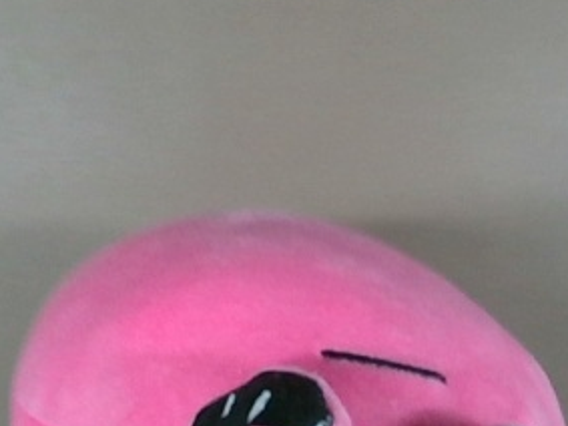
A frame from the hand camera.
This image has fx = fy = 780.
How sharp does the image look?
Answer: It is rather soft and a little grainy, with no crisp fine detail.
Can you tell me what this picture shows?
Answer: A rounded pink plush with black details is partly in view at the bottom, against a plain greyish-beige surface.
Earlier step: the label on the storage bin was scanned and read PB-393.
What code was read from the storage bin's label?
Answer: The storage bin's label read PB-393.
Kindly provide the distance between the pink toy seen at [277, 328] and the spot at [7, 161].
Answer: The distance is about 273 millimeters.
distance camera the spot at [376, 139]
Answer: Estimated at 454 millimeters.
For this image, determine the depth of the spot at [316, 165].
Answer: Estimated at 454 millimeters.
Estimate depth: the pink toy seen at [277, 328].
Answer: It's about 227 millimeters away.
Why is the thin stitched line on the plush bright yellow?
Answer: It isn't yellow; it's black.
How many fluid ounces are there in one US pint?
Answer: There are 16 US fluid ounces in one US pint.
